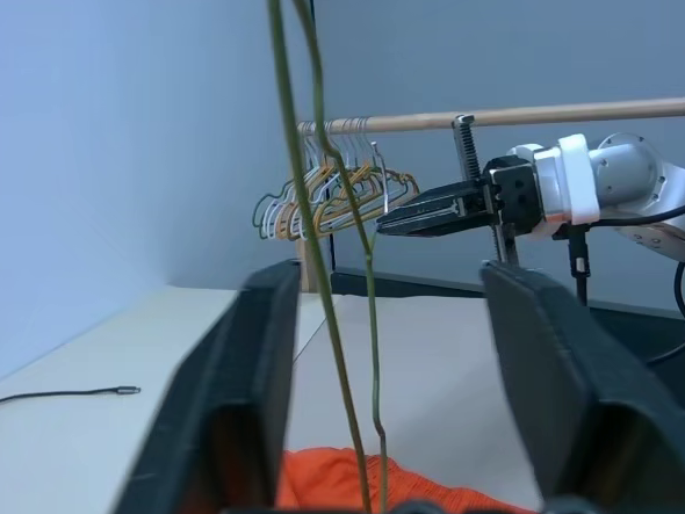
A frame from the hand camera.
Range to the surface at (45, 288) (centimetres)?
67 centimetres
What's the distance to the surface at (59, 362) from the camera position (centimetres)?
67 centimetres
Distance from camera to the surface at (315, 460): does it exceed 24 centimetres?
yes
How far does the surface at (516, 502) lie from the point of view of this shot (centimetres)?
36 centimetres
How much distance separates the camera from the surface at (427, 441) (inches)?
18 inches
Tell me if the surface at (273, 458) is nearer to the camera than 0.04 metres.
no
